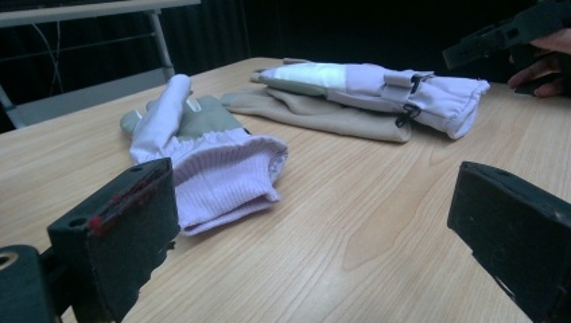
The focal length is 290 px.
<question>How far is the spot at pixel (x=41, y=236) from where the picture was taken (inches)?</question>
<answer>around 8.0 inches</answer>
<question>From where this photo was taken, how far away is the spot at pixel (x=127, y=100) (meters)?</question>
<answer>around 0.471 meters</answer>
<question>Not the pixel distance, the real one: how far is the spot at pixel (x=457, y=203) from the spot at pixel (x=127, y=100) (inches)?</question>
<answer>around 19.8 inches</answer>
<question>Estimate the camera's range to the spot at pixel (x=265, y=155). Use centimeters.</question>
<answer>around 21.2 centimeters</answer>
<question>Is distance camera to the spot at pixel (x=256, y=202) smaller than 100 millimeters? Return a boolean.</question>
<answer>false</answer>
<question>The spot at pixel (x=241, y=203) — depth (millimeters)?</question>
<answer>around 189 millimeters</answer>
